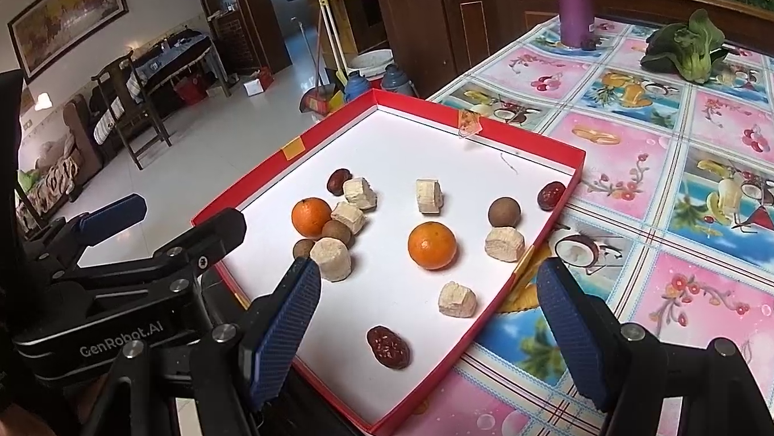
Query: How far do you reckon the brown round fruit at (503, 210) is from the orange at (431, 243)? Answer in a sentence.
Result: The distance of the brown round fruit at (503, 210) from the orange at (431, 243) is about 0.060 m.
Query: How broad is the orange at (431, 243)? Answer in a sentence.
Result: Measured across, the orange at (431, 243) comes to 0.033 m.
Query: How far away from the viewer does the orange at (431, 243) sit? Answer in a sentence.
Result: The orange at (431, 243) is at a depth of 0.223 m.
